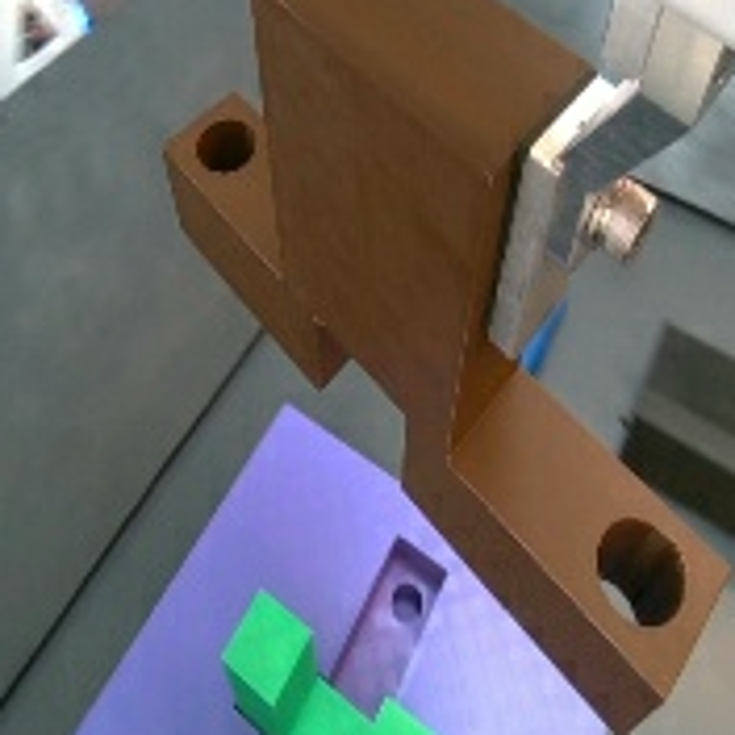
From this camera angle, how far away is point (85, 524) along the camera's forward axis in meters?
0.43

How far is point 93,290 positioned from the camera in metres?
0.44

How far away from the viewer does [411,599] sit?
0.40 metres

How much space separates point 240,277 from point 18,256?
9.94 inches

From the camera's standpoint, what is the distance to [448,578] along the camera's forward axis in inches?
14.73

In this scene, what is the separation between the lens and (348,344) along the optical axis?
18.5cm

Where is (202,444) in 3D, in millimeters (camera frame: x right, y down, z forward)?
(-121, 42, 481)

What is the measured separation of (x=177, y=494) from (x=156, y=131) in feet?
0.65

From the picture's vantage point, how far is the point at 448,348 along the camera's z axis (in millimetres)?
145

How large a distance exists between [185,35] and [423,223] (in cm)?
42.3

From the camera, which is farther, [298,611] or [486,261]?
[298,611]

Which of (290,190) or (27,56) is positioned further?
(27,56)

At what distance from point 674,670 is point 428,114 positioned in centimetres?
11.1

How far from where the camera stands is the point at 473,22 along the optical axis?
0.430ft

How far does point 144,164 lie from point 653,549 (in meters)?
0.40

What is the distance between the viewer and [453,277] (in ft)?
0.43

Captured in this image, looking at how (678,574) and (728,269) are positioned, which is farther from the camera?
(728,269)

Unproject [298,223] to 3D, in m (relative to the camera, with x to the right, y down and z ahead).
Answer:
(-0.018, -0.029, 0.172)

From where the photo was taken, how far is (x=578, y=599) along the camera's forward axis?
0.521 ft

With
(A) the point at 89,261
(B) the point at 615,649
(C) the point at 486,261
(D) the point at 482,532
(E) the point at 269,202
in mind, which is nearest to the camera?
(C) the point at 486,261

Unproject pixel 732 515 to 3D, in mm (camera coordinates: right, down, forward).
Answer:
(240, 73, 432)

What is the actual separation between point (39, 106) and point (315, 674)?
0.32 meters

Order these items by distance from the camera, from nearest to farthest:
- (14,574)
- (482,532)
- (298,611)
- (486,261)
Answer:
(486,261), (482,532), (298,611), (14,574)
